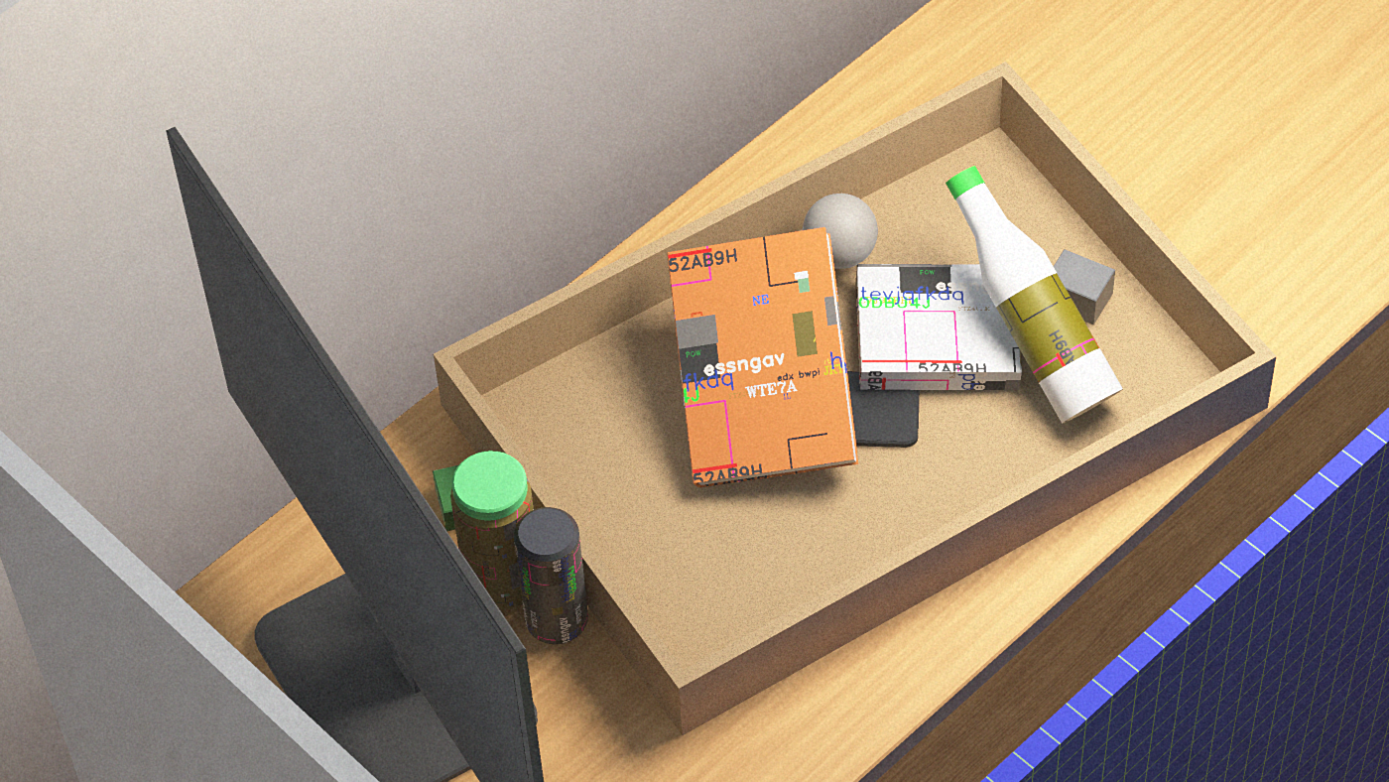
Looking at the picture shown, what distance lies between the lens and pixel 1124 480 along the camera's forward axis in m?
2.999

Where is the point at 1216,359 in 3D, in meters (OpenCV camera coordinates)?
(0.456, -0.027, 3.069)

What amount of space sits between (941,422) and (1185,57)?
1.584 ft

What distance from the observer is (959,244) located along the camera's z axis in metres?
3.166

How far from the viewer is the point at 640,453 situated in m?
3.044

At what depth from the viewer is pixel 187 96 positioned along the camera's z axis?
314.2cm

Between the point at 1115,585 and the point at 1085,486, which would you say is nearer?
the point at 1085,486

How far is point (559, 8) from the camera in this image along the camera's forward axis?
3.500 metres

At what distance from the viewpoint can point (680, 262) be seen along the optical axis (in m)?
3.036

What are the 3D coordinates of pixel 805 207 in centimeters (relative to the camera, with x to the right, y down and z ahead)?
(9.9, -16.5, 316.1)

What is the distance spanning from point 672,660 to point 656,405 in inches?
12.37

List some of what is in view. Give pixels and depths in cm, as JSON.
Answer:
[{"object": "can", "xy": [551, 575], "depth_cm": 284.5}, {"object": "jar", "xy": [491, 520], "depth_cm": 285.2}]

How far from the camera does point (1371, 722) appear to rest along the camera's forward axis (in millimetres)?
3210

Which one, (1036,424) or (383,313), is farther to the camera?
(383,313)

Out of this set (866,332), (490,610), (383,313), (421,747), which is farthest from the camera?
(383,313)

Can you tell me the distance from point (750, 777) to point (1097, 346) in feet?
1.610

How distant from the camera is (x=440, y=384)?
3053mm

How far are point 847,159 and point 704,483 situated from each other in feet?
1.113
